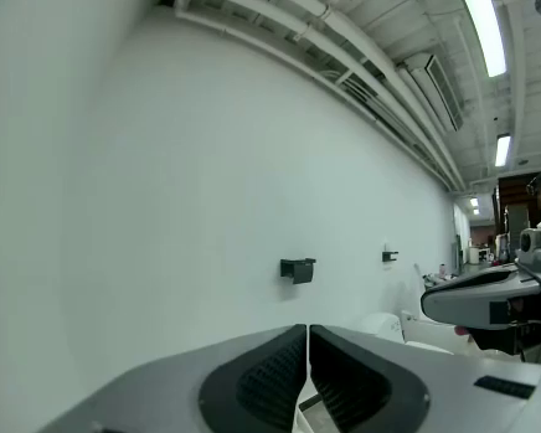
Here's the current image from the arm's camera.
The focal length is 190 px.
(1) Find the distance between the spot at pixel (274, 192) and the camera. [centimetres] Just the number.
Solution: 103.0
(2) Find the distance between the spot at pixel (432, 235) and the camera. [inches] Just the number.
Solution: 93.4
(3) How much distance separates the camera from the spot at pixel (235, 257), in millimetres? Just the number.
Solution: 879
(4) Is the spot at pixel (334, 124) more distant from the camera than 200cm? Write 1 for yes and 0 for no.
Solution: 0
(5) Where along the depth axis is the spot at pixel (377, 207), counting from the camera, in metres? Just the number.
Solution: 1.542
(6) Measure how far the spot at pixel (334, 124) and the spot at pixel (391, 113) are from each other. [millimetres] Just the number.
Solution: 865
